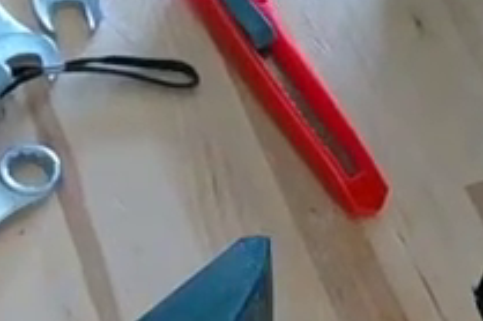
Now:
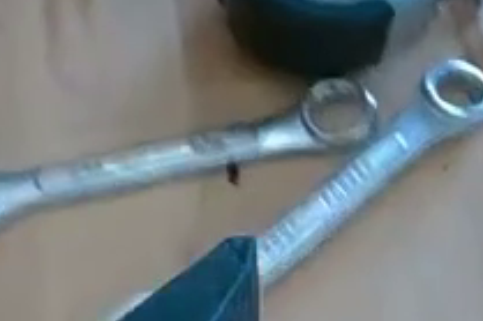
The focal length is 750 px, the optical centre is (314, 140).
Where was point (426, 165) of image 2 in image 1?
[4, 233]
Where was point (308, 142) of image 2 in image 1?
out of view
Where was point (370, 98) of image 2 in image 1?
out of view
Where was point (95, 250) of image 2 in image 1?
out of view
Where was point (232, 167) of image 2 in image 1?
out of view
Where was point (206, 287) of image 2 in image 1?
on the gripper
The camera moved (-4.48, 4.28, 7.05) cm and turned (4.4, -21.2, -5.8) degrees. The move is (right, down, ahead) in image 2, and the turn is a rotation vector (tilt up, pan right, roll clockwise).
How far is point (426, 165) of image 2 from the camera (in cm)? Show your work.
Same point in image 1: (4, 233)
Lens distortion: small
Corrected for the turn = (4, 233) rotated by (-4.4, 21.2, 5.8) degrees = (286, 267)
Disparity in x = 286 − 426 = -140 px
Pixels from centre = 286 − 314 = -28 px
Depth = (focal length × move right − pixels from centre × move ahead) ÷ disparity = (750 × (-4.48) − (-28) × 7.05) ÷ (-140) = (-3360 − (-197.4)) ÷ (-140) = -3162.6 ÷ (-140) = 22.6 cm
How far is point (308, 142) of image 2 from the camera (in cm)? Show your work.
Same point in image 1: out of view, so can't triangulate
Depth by eye ≈ 22.4 cm
